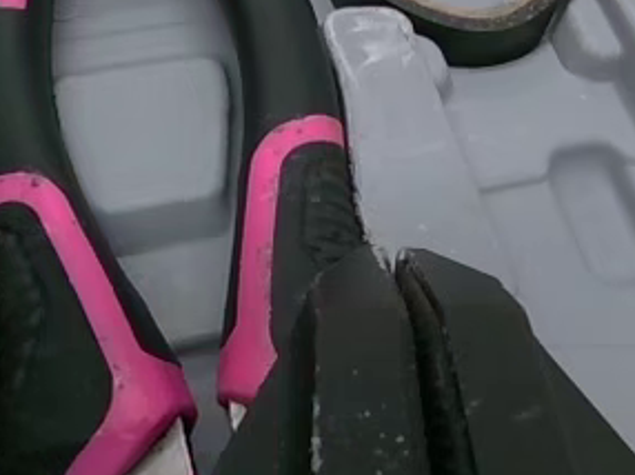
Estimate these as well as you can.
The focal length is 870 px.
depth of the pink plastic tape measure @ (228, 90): not visible
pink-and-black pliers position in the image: (63, 316)
